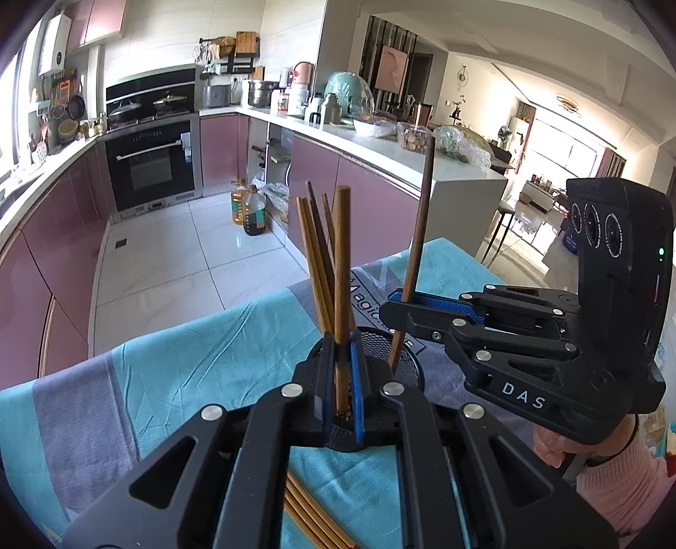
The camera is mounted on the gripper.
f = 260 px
- How far away from the viewer does the spot at (319, 115) sit, in cm?
= 112.6
- Range to the spot at (287, 311), in cm?
= 31.7
- how far away is the spot at (190, 167) from the camera in this shot
Measure in cm.
= 179.8
- Which is closer to the camera if you compare the spot at (241, 403) and the spot at (535, 351)?
= spot at (535, 351)
- Depth of the spot at (475, 123) from the viewer, in cm?
= 403.6
- How far away from the viewer does the spot at (285, 233) sit, in cm?
= 158.0
- Give an estimate of the distance between the spot at (287, 311) and the spot at (285, 233). Measure in cm.
= 132.4
